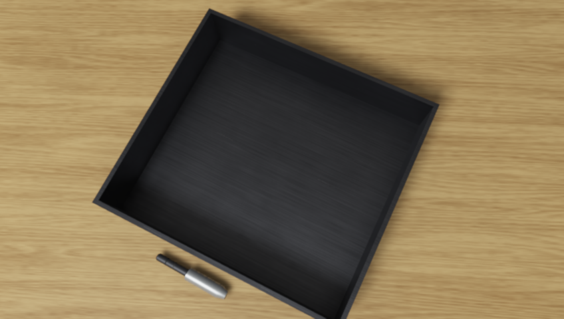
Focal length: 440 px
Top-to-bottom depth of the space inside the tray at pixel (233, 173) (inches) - 1.7 inches
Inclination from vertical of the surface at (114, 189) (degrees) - 0 degrees
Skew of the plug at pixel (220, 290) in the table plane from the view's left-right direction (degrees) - 28 degrees
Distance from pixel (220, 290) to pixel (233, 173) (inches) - 3.9 inches
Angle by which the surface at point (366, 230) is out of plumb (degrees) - 90 degrees
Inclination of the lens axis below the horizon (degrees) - 74 degrees
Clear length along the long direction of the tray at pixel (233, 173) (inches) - 7.9 inches
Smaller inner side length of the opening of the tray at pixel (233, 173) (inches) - 7.1 inches
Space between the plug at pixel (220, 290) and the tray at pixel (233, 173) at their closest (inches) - 0.5 inches
